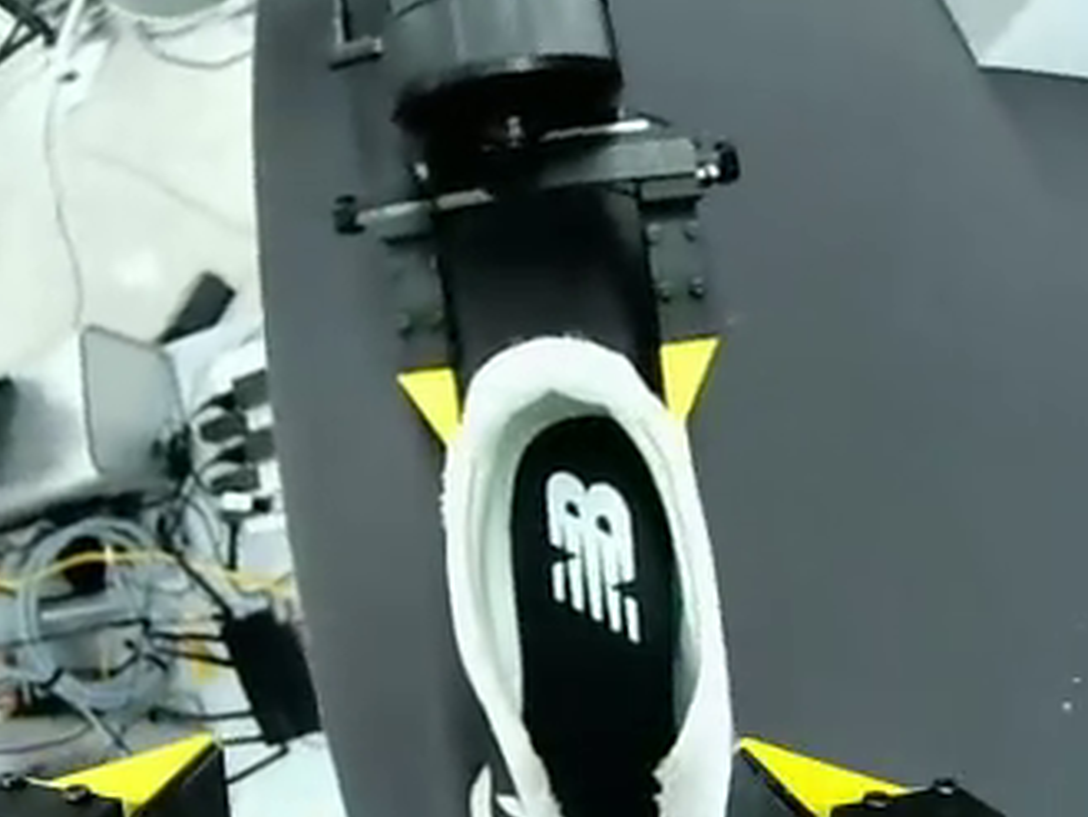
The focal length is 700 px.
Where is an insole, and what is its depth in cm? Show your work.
Location: (596, 593)
Edges: (525, 684), (673, 674)
Span in the image = √((673 - 525)² + (684 - 674)²) = 148 px
True span ≈ 5.4 cm
Distance from the camera = focal length × true span / span in the image = 700 × 5.4 / 148 = 25.5 cm
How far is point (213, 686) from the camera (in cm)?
99.8
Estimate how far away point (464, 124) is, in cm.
19.7
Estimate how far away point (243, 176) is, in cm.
115.5
